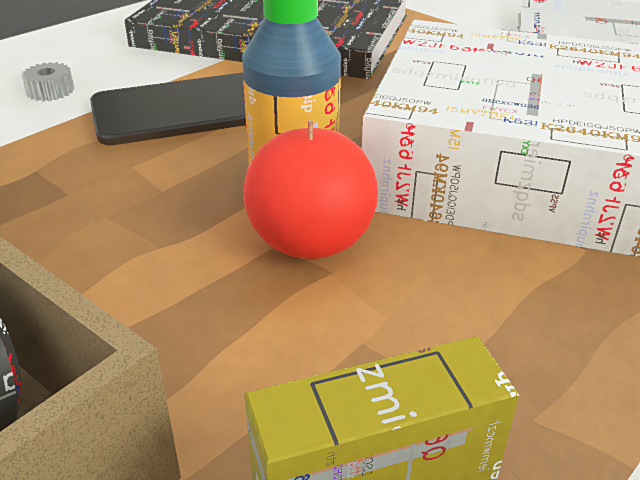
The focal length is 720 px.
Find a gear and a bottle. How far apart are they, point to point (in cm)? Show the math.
Gear: pixel (48, 81), depth ~ 54.5 cm
Bottle: pixel (290, 74), depth ~ 39.1 cm
Offset in the image plane ~ 19.2 cm
Depth offset = 54.5 - 39.1 = 15.4 cm
Distance = sqrt(offset in the image plane**2 + depth offset**2) = sqrt(19.2**2 + 15.4**2) = 24.6 cm
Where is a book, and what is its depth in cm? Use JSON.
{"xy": [241, 18], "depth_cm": 62.5}
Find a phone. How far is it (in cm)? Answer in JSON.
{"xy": [168, 109], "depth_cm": 52.5}
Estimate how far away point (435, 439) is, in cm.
22.2
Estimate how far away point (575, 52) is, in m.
0.47
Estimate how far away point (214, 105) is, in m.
0.53
